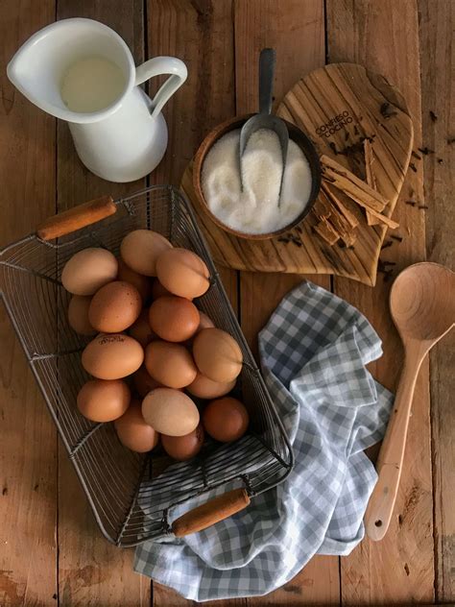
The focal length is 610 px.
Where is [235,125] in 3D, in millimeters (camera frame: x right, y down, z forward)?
(9, -205, 707)

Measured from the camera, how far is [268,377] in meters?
0.71

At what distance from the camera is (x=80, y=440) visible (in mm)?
665

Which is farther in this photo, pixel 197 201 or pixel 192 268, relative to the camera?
pixel 197 201

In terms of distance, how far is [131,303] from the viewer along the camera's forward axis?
2.05ft

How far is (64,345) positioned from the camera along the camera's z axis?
2.37ft

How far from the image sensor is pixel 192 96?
761 millimetres

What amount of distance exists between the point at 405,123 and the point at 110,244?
15.1 inches

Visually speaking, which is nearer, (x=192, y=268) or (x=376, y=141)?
(x=192, y=268)

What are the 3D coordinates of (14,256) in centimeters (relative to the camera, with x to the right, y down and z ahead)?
(-24, -5, 70)

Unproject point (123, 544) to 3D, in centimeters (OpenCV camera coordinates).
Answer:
(-10, 24, 60)

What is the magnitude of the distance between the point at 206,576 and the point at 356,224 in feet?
1.44

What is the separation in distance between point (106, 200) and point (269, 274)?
0.24m

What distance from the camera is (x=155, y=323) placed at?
0.63 metres

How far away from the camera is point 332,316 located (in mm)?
731

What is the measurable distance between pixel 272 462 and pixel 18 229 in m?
0.41

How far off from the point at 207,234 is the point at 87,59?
0.23 metres

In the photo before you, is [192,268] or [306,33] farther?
[306,33]

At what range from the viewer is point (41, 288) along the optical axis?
0.72 meters

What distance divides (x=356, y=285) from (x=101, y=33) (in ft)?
1.30

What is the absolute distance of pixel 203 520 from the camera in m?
0.57
